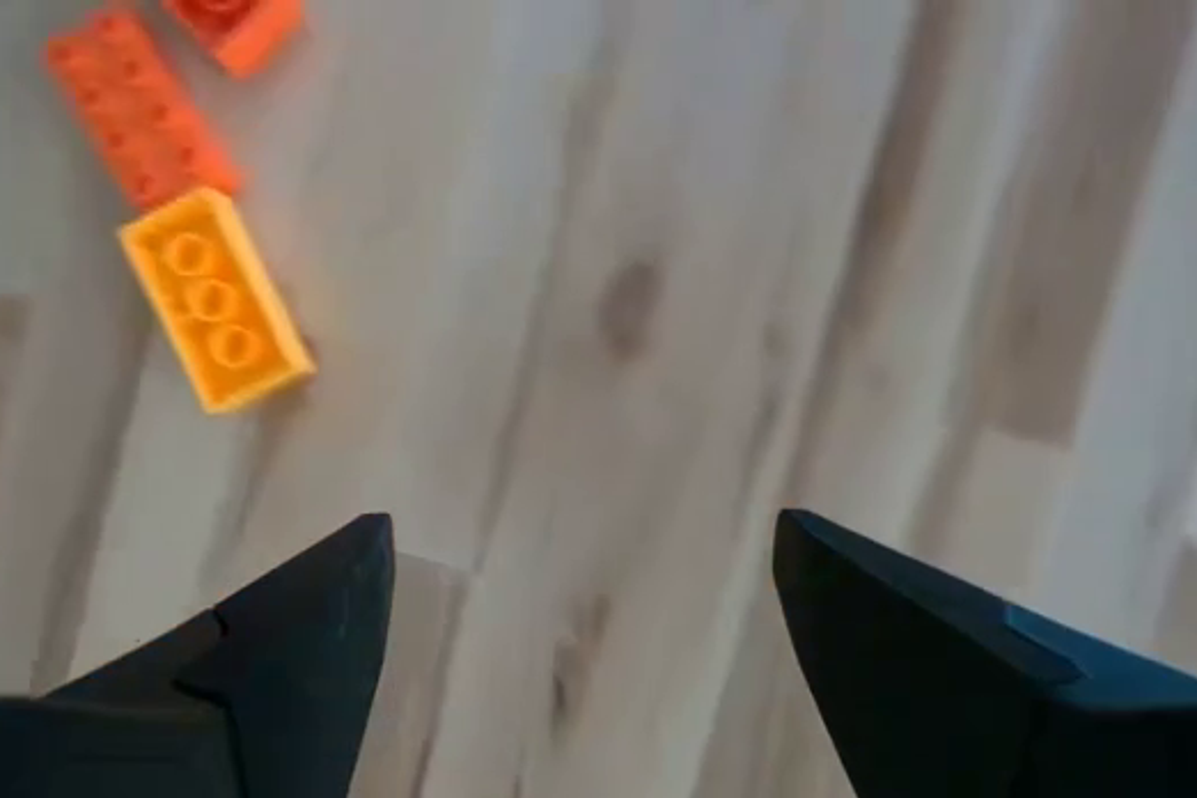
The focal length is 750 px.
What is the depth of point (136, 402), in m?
0.26
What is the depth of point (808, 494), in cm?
25.2
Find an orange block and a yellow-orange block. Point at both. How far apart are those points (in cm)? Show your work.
Orange block: pixel (152, 136), depth ≈ 24.1 cm
Yellow-orange block: pixel (189, 244), depth ≈ 23.8 cm
Offset across the image ≈ 3.8 cm
Depth offset = 24.1 - 23.8 = 0.3 cm
Straight-line distance = √(offset across the image² + depth offset²) = √(3.8² + 0.3²) = 3.8 cm
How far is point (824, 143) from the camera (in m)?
0.25
